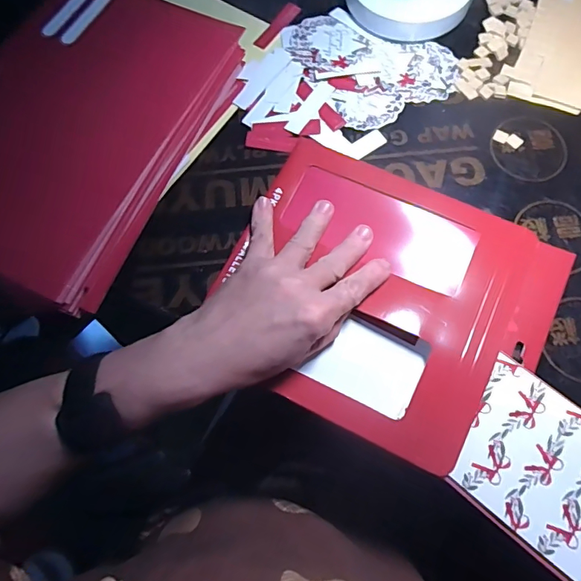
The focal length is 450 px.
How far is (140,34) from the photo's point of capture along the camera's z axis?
436 millimetres

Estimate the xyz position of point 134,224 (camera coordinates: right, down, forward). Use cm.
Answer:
(-12.1, -5.2, 35.0)

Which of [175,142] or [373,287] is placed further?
[175,142]

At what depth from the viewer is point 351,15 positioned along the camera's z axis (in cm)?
42.2

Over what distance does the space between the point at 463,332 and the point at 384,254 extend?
0.082 m

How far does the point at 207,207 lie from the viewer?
37.4 centimetres

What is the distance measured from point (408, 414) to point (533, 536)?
9.8 centimetres

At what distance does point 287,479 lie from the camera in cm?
44.2

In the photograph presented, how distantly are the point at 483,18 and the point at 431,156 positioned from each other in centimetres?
15.6

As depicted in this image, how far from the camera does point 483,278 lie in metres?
0.330

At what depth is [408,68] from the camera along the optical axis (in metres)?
0.400

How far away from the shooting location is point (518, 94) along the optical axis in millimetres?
389

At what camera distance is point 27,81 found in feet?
1.263

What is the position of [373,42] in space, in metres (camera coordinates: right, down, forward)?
(0.078, -0.233, 0.413)

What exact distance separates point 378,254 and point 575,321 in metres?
0.152

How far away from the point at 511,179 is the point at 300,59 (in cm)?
21.5

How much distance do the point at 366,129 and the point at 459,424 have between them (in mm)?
251

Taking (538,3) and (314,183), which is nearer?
(314,183)

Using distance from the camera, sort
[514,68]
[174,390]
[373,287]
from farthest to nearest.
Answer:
[514,68]
[373,287]
[174,390]

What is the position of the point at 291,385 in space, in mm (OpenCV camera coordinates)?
(1, 66, 313)

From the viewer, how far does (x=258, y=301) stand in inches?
11.17

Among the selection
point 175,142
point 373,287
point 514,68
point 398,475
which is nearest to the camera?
point 373,287
